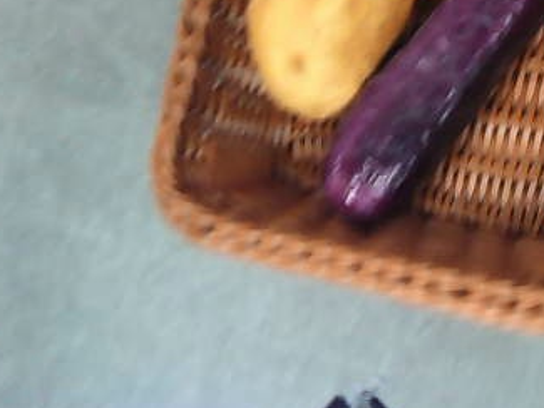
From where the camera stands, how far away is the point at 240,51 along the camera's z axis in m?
0.326

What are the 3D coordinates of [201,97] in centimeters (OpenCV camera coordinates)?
(-2.8, -4.3, 31.6)

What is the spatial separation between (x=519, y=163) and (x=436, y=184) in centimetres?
3.6

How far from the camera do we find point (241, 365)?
1.160 feet

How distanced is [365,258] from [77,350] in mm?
184

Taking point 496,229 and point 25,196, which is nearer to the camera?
point 496,229

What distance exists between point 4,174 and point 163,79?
101 mm

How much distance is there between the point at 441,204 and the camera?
31.7 cm

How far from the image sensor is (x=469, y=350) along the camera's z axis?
0.314m

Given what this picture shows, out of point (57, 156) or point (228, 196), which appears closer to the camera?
point (228, 196)

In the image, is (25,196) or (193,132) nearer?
(193,132)

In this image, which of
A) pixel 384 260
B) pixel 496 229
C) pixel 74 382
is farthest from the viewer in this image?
pixel 74 382

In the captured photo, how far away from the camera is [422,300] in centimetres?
26.1

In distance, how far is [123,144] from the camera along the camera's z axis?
0.392 m

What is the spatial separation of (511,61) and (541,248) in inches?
2.93

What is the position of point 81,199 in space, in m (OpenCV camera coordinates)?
(-0.095, -0.001, 0.398)

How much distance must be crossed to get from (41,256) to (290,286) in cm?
13.6

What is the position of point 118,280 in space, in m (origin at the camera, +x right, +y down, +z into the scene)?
(-0.076, 0.038, 0.384)

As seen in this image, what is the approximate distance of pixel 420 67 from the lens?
0.286m

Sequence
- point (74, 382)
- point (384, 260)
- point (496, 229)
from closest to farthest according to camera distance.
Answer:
point (384, 260) < point (496, 229) < point (74, 382)

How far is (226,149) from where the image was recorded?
0.326 metres

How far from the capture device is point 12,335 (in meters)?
0.403

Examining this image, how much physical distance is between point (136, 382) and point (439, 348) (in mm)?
150
